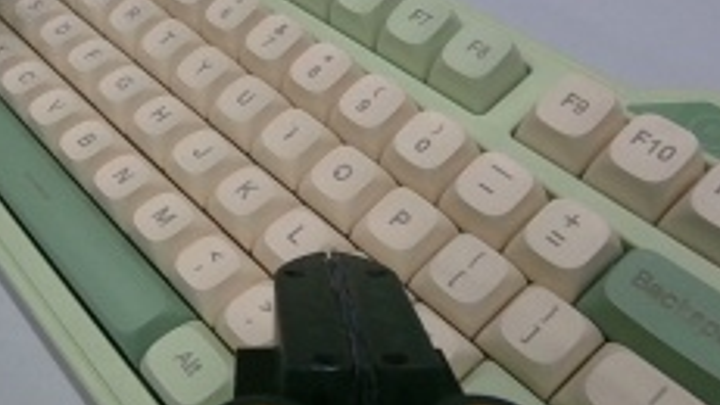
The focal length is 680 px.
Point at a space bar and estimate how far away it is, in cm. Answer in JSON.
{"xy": [126, 294], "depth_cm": 15.8}
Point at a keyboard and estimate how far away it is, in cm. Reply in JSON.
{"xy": [194, 101], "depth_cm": 18.9}
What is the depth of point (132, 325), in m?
0.152
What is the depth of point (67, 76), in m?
0.206
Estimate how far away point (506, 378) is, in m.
0.131
